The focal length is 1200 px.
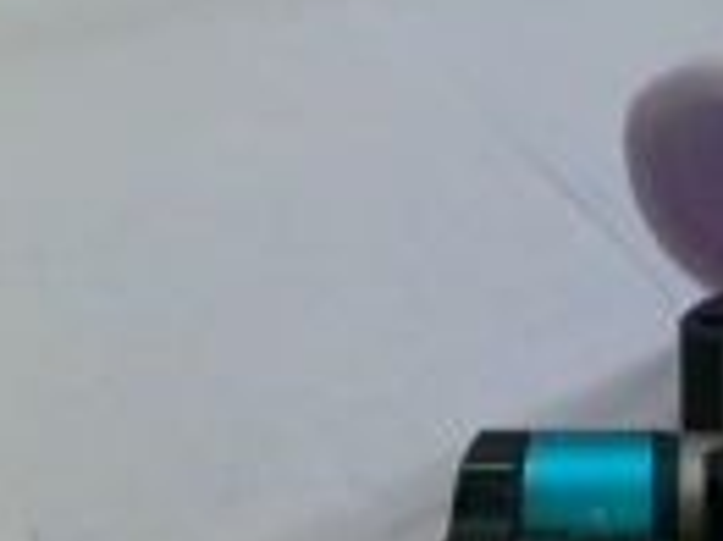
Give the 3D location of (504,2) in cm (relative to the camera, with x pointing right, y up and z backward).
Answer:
(3.8, 7.1, -32.2)

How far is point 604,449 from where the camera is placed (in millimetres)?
87

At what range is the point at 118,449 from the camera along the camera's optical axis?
213 millimetres

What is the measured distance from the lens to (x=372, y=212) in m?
0.26

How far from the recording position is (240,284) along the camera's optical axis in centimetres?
24.3

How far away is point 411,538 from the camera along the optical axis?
0.20m

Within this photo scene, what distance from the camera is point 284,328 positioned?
0.763 feet

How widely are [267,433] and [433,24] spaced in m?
0.14

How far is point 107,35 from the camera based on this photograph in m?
0.31

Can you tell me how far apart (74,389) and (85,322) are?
0.02 m

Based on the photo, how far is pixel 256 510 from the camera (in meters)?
0.20

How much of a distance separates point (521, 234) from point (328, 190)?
0.138 feet

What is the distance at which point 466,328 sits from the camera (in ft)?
0.76

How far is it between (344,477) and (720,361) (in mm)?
120

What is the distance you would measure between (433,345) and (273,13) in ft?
0.40

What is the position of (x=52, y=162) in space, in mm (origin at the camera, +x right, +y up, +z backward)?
(-61, 22, -273)

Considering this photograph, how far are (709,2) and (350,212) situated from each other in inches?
5.17

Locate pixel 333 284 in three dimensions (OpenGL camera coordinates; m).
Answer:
(-0.004, -0.003, -0.242)
